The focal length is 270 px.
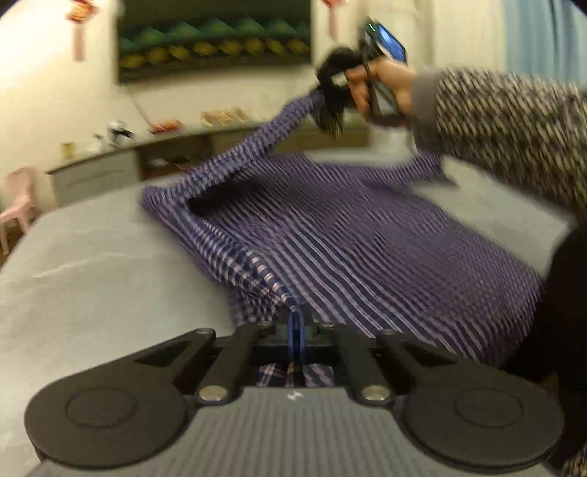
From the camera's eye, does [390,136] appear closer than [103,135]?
No

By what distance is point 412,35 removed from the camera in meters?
1.533

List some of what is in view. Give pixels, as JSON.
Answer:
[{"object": "grey bed", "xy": [92, 275]}]

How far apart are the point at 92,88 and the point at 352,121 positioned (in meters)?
2.067

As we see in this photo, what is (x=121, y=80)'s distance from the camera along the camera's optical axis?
4.517 ft

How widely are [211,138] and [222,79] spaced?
0.559 meters

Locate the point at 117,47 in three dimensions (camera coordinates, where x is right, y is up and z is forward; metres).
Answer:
(-1.232, 1.415, 1.228)

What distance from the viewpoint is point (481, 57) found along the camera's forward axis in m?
1.276

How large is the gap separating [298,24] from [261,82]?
571mm

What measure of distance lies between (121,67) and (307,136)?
147.9 cm

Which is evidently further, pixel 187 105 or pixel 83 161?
pixel 187 105

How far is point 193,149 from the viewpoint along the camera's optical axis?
1776mm

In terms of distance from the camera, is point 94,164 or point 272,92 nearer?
point 94,164

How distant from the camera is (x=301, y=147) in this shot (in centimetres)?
185.0

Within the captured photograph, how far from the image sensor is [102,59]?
1270mm

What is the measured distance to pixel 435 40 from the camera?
1498 mm

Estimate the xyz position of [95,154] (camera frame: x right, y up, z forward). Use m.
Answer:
(-1.292, 0.609, 1.368)

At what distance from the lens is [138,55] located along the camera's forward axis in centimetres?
132.5
